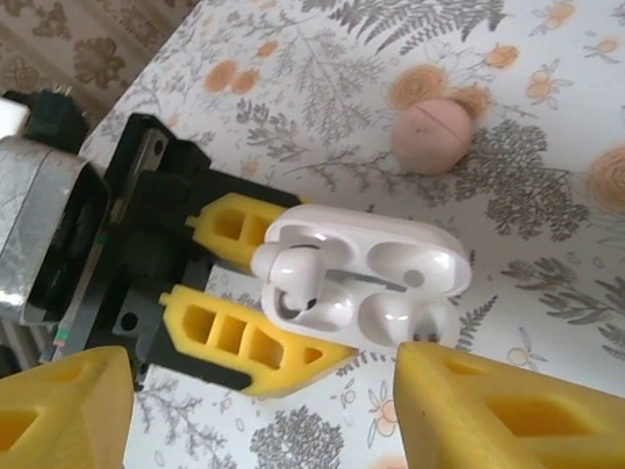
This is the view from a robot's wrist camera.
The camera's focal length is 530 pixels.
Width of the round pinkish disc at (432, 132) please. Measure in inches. 1.9 inches.
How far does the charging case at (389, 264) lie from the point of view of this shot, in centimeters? 15.5 centimeters.
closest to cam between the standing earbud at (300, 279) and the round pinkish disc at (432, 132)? The standing earbud.
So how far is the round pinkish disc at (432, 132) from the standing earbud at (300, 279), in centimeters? 19.5 centimeters.
